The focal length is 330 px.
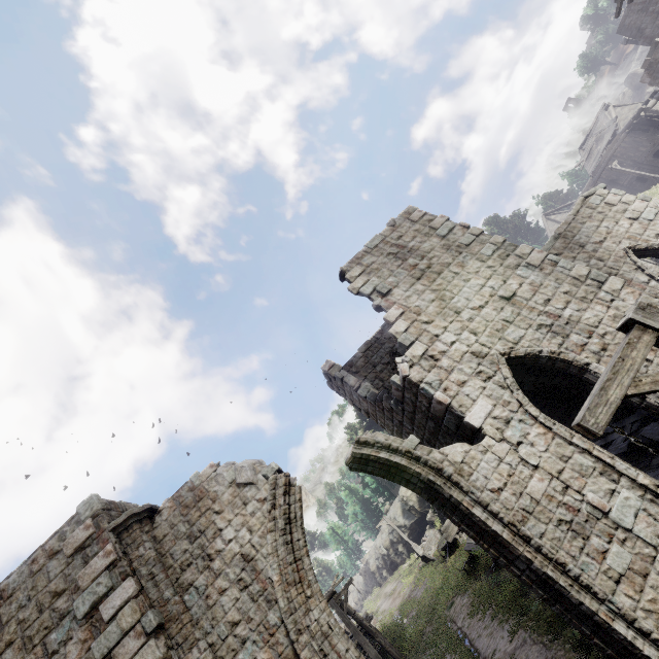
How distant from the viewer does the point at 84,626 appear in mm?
6273

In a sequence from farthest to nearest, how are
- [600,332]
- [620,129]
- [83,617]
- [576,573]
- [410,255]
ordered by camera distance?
[620,129] > [410,255] > [600,332] > [83,617] > [576,573]

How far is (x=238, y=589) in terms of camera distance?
21.5 ft

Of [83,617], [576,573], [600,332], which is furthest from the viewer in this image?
[600,332]

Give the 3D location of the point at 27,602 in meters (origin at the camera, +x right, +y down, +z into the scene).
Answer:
(-6.13, 5.55, 6.68)

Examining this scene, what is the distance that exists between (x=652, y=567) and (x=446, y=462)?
3.62 meters

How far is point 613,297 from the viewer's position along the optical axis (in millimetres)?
8859

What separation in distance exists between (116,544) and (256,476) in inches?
124

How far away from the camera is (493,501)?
21.9 feet

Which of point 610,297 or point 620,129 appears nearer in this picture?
point 610,297

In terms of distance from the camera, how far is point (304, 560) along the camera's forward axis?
6.82 metres

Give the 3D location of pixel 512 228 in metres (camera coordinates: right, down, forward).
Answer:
(32.57, -18.07, 58.72)

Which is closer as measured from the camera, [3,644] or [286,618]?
[286,618]

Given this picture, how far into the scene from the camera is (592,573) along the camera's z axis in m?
5.84

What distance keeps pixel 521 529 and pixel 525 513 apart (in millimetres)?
455

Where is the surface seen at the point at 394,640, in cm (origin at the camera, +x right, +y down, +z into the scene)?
(420, 2000, 2116)

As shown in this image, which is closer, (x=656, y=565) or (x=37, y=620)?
(x=656, y=565)

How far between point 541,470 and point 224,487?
6958mm

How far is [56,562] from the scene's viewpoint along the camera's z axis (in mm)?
7012

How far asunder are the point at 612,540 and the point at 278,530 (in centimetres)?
632

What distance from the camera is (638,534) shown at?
5984 millimetres

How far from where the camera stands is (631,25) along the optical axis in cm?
2794

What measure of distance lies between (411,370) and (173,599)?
7.06 m
